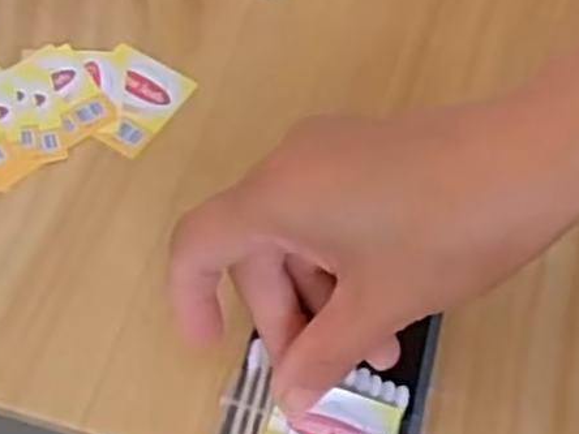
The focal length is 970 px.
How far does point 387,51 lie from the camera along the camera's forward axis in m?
0.392

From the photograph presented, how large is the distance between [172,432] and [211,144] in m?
0.113

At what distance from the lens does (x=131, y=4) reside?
40.7 cm

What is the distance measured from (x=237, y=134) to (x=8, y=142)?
0.088m

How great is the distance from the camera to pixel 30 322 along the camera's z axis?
33.4 centimetres

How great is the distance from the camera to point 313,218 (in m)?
0.265

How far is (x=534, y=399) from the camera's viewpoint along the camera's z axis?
320mm

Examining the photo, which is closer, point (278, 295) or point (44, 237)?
point (278, 295)

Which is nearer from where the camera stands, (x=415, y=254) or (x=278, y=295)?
(x=415, y=254)

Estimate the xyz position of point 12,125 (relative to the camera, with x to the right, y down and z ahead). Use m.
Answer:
(-0.107, -0.035, 0.373)

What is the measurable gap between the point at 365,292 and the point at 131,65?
0.550 ft

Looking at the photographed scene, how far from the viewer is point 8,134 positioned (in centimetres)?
37.1

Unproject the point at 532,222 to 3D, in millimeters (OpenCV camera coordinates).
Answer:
(63, 1, 254)

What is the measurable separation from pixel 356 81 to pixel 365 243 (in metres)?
0.136

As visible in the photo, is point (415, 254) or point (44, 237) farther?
point (44, 237)

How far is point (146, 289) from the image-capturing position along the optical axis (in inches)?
13.31

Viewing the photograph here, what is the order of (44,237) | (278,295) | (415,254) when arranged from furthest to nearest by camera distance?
(44,237) → (278,295) → (415,254)

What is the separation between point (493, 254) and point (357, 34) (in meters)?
0.165

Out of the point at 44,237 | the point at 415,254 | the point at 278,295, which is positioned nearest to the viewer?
the point at 415,254

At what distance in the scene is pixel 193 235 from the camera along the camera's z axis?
291 mm

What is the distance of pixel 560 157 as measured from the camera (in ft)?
0.822

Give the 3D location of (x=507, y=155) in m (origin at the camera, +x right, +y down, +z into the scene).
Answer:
(0.057, -0.016, 0.253)

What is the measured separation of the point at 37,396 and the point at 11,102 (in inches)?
4.77
